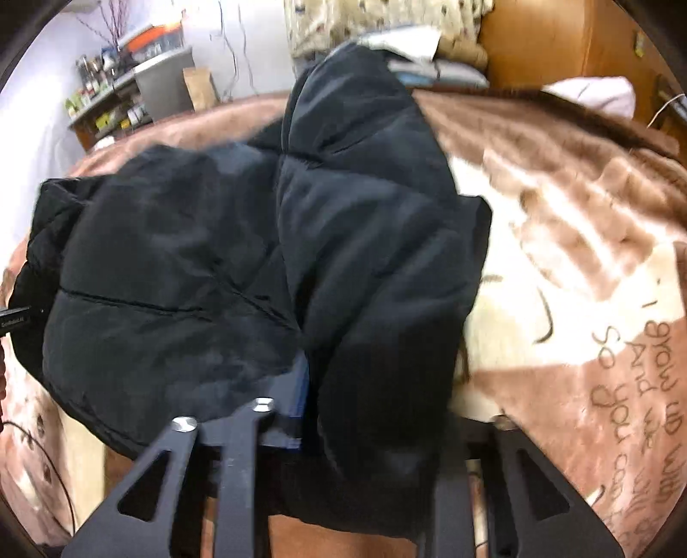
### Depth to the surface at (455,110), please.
Around 0.393 m

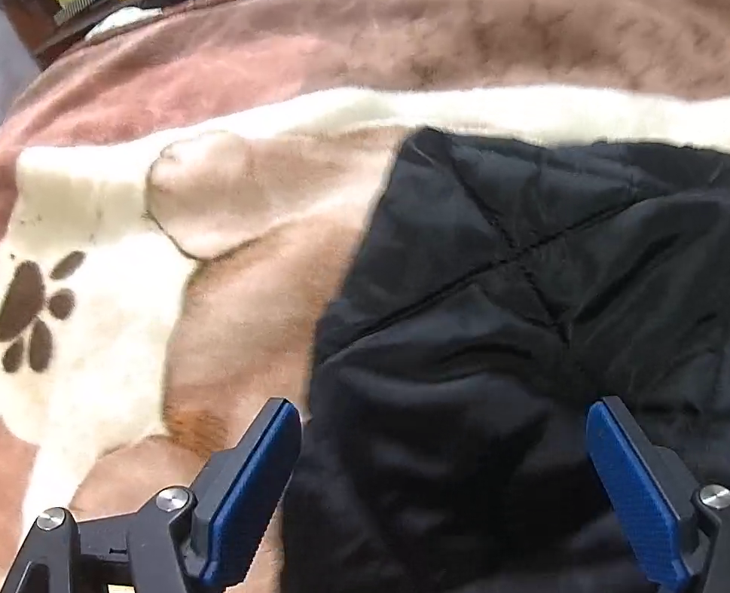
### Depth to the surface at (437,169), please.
Around 0.143 m

